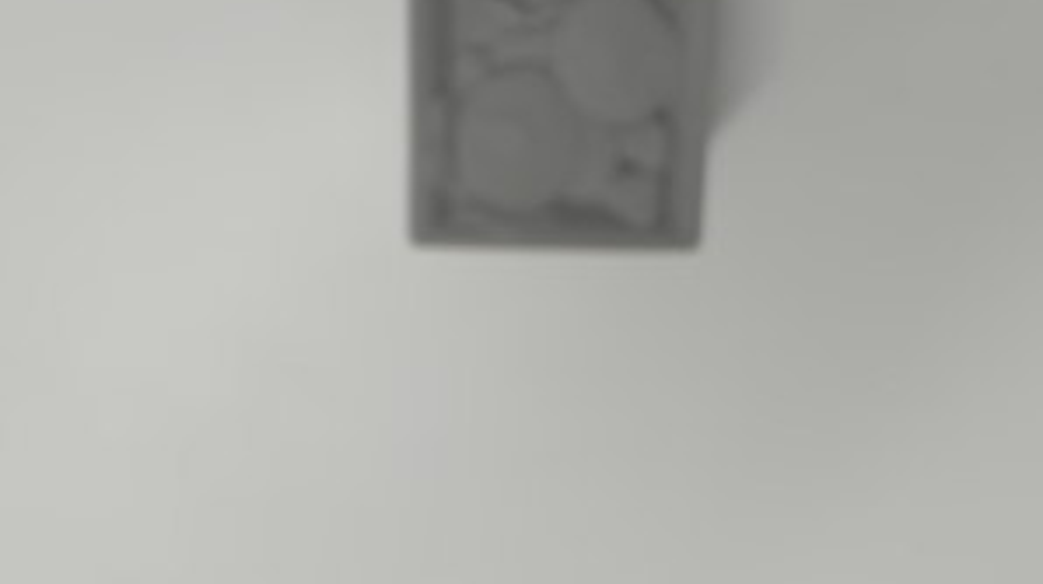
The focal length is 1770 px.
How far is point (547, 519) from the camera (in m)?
0.392
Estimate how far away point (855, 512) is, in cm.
39.0
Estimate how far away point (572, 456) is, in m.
0.387
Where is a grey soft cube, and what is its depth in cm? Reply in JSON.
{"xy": [561, 33], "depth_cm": 31.2}
